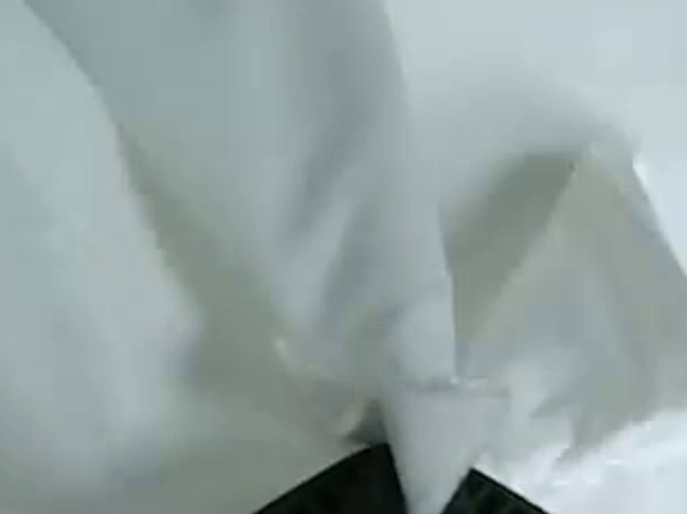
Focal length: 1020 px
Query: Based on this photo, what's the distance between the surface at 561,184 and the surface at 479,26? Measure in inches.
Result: 1.7 inches.
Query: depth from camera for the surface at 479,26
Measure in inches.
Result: 9.9 inches.
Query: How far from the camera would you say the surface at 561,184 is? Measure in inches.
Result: 9.7 inches.
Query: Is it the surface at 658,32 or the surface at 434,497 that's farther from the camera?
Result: The surface at 658,32.
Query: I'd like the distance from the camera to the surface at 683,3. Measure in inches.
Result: 10.1 inches.
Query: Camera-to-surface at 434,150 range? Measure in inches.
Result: 9.6 inches.
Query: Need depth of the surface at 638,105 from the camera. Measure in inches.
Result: 9.9 inches.
